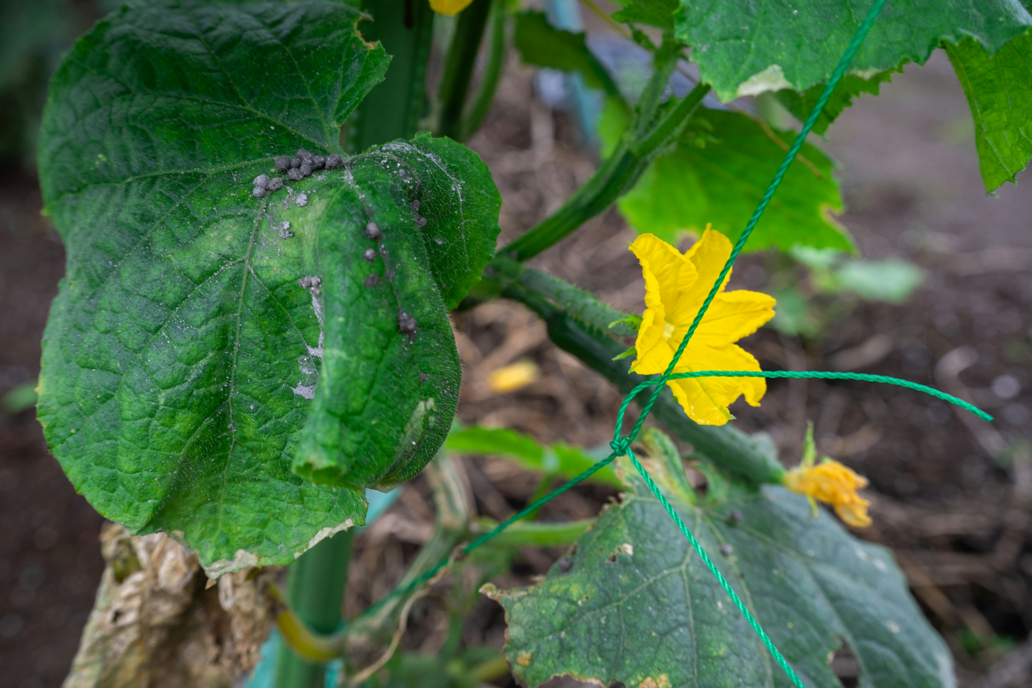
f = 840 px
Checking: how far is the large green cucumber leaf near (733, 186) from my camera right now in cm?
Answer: 28.6 cm
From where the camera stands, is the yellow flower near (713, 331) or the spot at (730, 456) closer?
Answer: the yellow flower near (713, 331)
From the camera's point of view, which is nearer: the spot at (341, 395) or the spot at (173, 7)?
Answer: the spot at (341, 395)
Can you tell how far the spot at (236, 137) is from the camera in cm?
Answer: 18.0 cm
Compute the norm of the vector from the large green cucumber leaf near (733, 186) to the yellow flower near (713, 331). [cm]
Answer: 12.5 cm
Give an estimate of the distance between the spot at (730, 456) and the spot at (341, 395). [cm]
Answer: 12.7 cm
